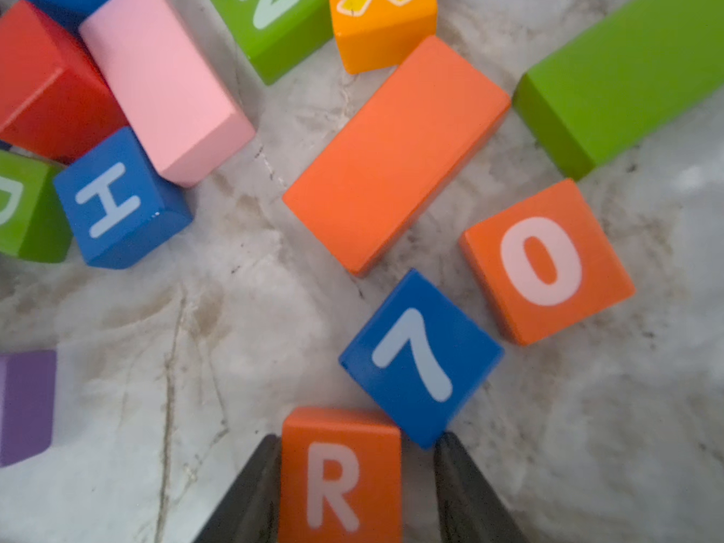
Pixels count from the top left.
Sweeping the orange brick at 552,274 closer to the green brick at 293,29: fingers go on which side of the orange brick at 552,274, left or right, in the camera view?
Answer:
right
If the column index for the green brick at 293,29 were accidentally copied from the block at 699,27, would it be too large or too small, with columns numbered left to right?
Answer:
too large
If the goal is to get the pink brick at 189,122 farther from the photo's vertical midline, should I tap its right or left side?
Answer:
right
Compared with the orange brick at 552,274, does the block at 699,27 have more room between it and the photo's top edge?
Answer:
no
